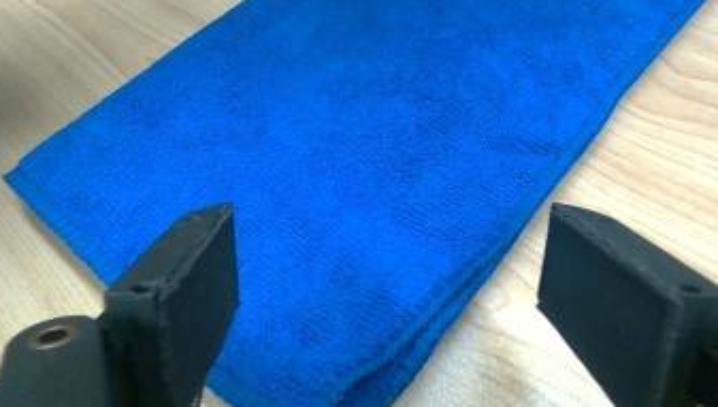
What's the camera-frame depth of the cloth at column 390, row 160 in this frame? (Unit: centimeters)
I'd say 15.7cm.

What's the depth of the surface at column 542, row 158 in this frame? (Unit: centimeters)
I'd say 15.4cm.

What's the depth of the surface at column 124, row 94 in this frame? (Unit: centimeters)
I'd say 18.0cm.

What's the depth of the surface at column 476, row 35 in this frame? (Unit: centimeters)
I'd say 18.7cm.

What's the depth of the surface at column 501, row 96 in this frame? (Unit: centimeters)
I'd say 16.9cm.

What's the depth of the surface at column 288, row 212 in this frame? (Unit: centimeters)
I'd say 14.5cm.

